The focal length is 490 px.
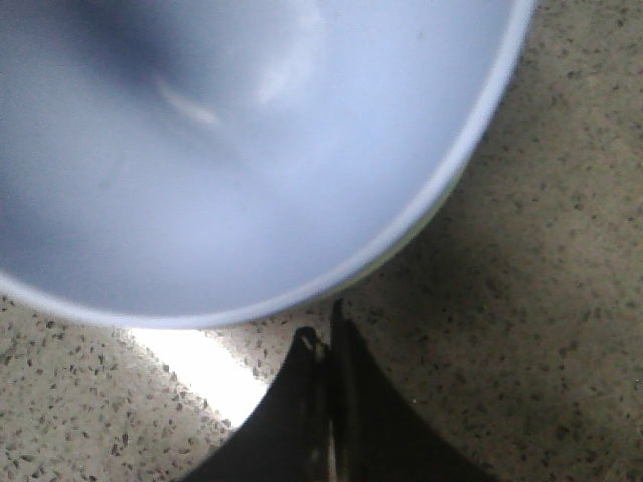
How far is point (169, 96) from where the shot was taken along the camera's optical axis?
0.16m

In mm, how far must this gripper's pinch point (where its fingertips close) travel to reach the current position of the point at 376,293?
48

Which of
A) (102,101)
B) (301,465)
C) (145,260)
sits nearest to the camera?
(301,465)

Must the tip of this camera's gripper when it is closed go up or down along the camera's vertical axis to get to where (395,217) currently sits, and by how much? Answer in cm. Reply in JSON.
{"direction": "up", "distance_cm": 3.4}

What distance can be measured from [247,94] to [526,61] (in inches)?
3.94

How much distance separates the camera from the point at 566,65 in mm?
177

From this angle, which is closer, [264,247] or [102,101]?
[264,247]

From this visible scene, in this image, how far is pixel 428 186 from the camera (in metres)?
0.10

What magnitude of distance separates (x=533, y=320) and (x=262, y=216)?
0.301 feet

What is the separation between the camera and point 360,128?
13.9cm

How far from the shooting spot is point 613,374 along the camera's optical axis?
0.495 ft

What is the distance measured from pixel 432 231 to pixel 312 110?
56mm

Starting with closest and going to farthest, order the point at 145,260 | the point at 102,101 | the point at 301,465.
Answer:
the point at 301,465 < the point at 145,260 < the point at 102,101

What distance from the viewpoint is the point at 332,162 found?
13.8cm

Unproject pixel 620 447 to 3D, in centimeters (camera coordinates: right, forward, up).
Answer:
(8.8, 14.6, -6.4)

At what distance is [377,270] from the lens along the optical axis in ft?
0.53

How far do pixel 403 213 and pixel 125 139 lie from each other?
3.46 inches

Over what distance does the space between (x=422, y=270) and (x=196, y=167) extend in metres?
0.08

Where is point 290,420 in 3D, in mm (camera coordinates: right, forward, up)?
(-4, 76, -29)

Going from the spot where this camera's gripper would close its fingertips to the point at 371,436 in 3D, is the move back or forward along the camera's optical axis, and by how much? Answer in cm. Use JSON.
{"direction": "back", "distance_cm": 4.6}

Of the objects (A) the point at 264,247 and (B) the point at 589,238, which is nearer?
(A) the point at 264,247

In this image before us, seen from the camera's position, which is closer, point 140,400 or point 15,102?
point 15,102

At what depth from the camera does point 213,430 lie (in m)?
0.15

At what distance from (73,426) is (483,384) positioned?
12.7cm

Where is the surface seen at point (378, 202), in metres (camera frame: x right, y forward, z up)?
(0.014, 0.112, 0.006)

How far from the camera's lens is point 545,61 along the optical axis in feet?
0.58

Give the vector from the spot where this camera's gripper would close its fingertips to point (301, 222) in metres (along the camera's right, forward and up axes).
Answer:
(-0.007, 0.006, 0.034)
